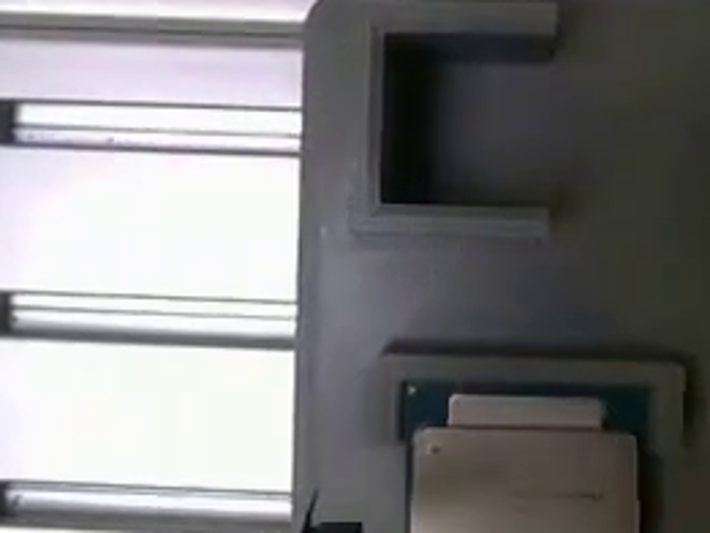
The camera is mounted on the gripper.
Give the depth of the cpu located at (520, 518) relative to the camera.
199 millimeters
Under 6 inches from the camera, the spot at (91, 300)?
No
